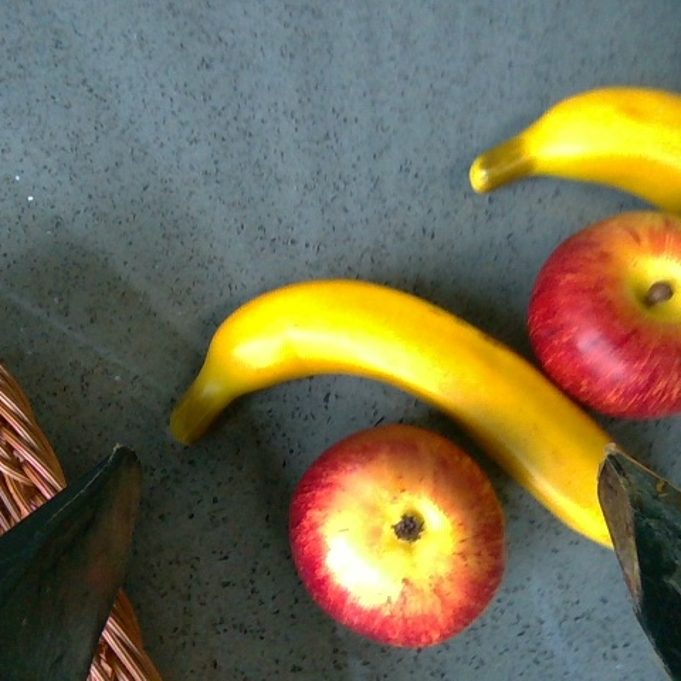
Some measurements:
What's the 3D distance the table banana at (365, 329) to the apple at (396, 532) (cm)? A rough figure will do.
About 8 cm apart.
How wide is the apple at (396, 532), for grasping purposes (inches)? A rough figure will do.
About 3 in across.
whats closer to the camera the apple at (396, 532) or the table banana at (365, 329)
The apple, it seems.
